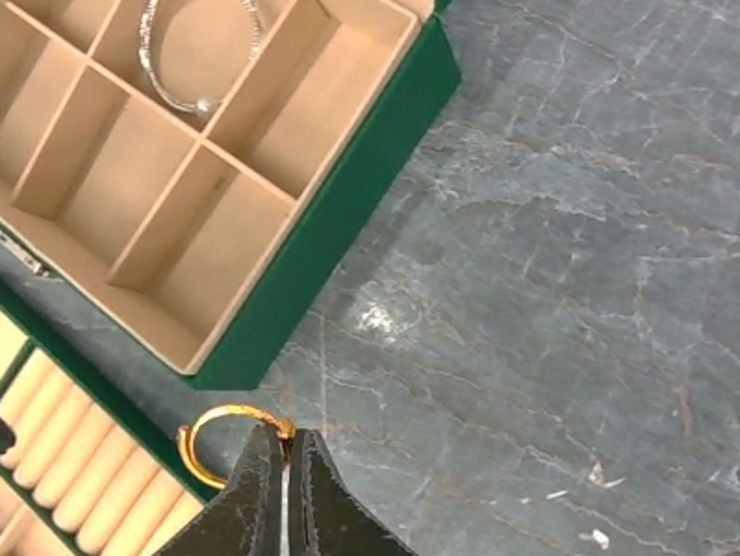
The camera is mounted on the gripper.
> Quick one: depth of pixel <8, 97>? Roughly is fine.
around 0.40 meters
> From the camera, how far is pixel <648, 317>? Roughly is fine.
around 0.30 meters
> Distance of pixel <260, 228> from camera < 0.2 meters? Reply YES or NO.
NO
